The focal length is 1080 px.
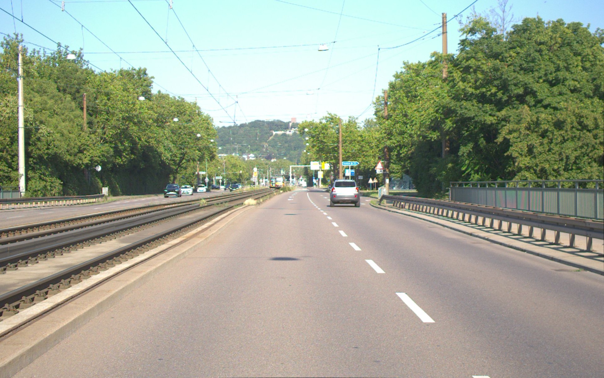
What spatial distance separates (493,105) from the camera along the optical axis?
59.1 meters

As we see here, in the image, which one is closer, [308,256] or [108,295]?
[108,295]

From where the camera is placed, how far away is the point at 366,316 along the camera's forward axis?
11.9 m

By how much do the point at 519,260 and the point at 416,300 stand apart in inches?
307

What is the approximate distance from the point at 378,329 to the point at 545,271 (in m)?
7.92

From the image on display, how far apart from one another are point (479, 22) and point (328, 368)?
55817mm

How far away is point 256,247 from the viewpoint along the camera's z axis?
922 inches

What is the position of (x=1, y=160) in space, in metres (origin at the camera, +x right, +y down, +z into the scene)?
(-21.57, -1.75, 77.78)

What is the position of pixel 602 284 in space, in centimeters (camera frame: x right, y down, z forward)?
(450, 146, 1601)

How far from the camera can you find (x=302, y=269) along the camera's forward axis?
17.6m

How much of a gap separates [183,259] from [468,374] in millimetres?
11132

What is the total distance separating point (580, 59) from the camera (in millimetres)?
58116

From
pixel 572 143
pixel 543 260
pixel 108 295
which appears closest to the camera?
pixel 108 295

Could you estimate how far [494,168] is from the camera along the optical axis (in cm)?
6762

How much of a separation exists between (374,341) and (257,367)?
1710 mm

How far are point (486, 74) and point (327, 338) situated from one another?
5111 cm

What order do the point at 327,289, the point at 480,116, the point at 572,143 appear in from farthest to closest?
the point at 480,116, the point at 572,143, the point at 327,289

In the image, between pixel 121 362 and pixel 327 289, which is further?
pixel 327 289

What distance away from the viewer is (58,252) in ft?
66.0

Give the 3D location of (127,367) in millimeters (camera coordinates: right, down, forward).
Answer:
(-1378, 1442, 8615)

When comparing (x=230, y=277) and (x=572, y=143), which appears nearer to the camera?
(x=230, y=277)

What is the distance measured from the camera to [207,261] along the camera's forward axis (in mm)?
19065

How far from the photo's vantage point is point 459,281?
627 inches
